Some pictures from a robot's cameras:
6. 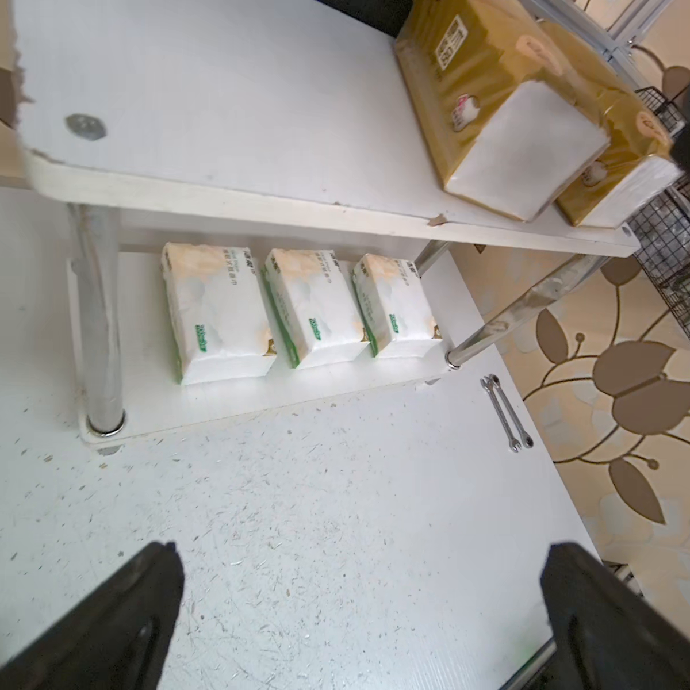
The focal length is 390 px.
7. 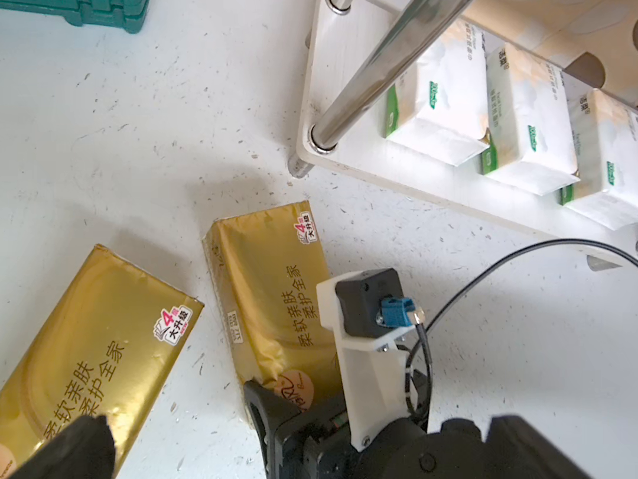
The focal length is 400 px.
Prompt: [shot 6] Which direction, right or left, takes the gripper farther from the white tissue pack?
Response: Right.

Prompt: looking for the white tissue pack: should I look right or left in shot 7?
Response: Right.

